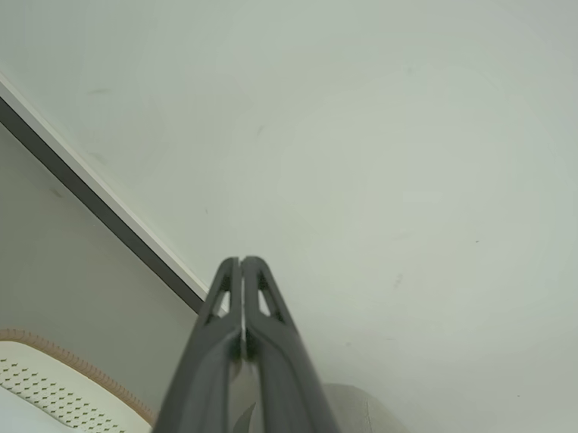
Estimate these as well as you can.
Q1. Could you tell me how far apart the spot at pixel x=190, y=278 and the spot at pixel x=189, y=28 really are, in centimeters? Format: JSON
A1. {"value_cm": 48.4}

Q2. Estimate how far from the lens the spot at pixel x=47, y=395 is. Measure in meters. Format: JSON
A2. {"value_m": 0.383}

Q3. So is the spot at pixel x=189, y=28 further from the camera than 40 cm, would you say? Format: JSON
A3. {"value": true}

